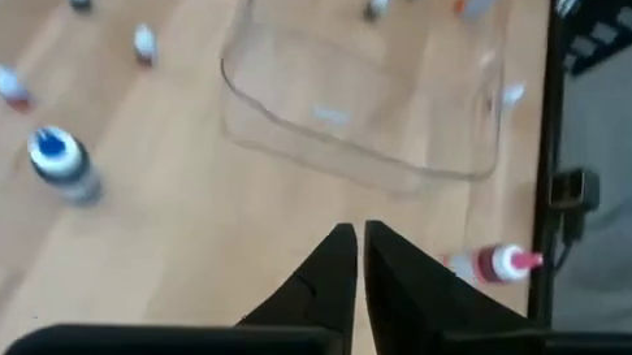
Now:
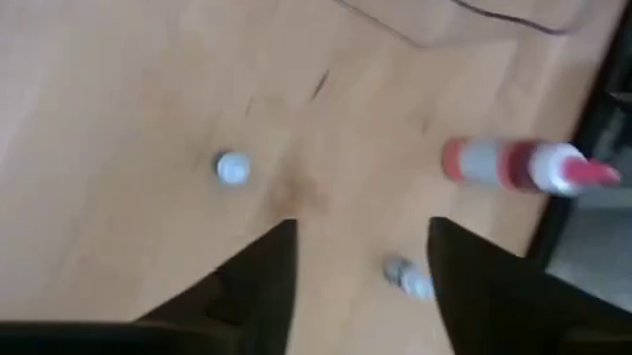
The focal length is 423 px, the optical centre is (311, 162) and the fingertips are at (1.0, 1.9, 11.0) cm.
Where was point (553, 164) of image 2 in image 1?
[505, 260]
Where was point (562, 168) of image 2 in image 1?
[510, 262]
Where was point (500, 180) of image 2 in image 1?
[477, 277]
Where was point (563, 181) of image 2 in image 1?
[513, 271]
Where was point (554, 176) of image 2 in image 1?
[507, 268]
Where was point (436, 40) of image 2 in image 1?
[414, 189]
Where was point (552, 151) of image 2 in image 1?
[502, 252]
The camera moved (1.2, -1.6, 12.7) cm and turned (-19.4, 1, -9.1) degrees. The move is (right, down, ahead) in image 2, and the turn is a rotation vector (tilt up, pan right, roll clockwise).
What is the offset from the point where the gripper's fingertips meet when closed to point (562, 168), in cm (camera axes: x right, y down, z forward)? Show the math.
Same point in image 1: (510, 262)
Lens distortion: small
Without the rotation = (510, 262) rotated by (19.4, -1, 9.1) degrees = (488, 146)
Shift in x = 488 - 562 = -74 px
Pixels from centre = 488 - 311 = 177 px
Depth = (focal length * move right - pixels from centre * move ahead) / shift = (423 * 1.2 - 177 * 12.7) / (-74) = (507.6 - 2247.9) / (-74) = -1740.3 / (-74) = 23.5 cm
Right of the camera ~ 14.1 cm
Down from the camera ~ 0.3 cm
Offset = (right, down, depth) - fingertips = (14.1, 0.3, 23.5) - (1.0, 1.9, 11.0) = (13.1, -1.6, 12.5) cm
Is that point where the fingertips would close? no
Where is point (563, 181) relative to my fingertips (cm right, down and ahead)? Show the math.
Same point in image 1: (513, 271)
Lens distortion: small
Without the rotation = (513, 271) rotated by (19.4, -1, 9.1) degrees = (489, 154)
Shift in x = 489 - 563 = -74 px
Pixels from centre = 489 - 311 = 178 px
Depth = (focal length * move right - pixels from centre * move ahead) / shift = (423 * 1.2 - 178 * 12.7) / (-74) = (507.6 - 2260.6) / (-74) = -1753 / (-74) = 23.7 cm
Right of the camera ~ 14.3 cm
Down from the camera ~ 1.0 cm
Offset = (right, down, depth) - fingertips = (14.3, 1.0, 23.7) - (1.0, 1.9, 11.0) = (13.3, -0.9, 12.7) cm
Is that point where the fingertips would close? no
